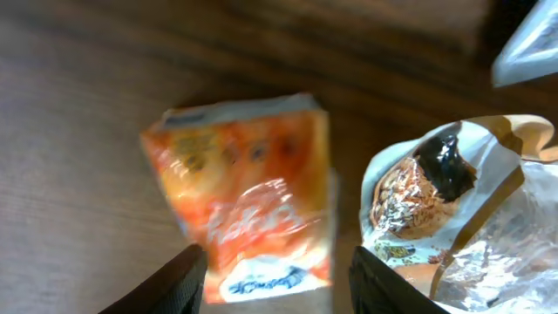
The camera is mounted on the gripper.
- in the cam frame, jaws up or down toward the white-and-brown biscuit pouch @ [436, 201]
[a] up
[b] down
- a
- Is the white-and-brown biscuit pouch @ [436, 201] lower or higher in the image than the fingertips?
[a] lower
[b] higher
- b
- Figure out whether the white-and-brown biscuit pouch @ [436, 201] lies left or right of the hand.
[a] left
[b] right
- b
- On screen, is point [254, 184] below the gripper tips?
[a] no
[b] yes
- a
